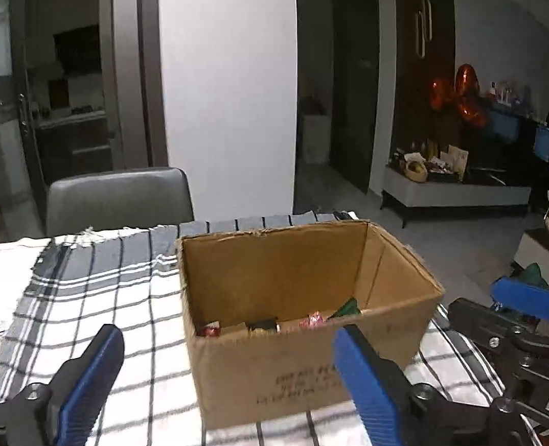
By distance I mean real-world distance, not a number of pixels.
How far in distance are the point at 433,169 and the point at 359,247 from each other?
2.102m

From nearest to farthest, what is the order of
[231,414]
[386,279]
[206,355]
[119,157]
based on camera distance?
[206,355] < [231,414] < [386,279] < [119,157]

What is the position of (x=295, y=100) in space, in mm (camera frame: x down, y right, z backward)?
(-512, 100, -1253)

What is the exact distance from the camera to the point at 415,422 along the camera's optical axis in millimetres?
66

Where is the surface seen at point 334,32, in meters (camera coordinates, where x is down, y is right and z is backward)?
(-1.936, 0.675, -2.748)

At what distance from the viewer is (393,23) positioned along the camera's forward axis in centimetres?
184.7

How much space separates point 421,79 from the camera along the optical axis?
200.9 cm

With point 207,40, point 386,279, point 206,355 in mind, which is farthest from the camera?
point 207,40

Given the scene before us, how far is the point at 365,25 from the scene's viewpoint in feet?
7.269

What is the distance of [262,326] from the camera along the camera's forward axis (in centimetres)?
35.0

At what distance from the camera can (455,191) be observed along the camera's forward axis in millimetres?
2124

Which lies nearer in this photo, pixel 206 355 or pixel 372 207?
pixel 206 355

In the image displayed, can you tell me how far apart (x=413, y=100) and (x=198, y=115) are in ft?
5.517

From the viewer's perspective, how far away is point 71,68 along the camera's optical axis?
2.486 metres

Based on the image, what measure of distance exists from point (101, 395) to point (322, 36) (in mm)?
3466

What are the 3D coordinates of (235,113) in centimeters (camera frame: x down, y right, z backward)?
(-45.4, -15.1, -124.0)

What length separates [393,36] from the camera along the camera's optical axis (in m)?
1.891

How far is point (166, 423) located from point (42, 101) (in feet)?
11.961

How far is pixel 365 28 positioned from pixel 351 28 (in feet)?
0.860

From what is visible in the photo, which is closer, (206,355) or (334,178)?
(206,355)

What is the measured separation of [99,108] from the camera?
2761mm

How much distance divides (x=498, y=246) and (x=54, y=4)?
4.702 meters

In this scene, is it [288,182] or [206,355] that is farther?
[288,182]
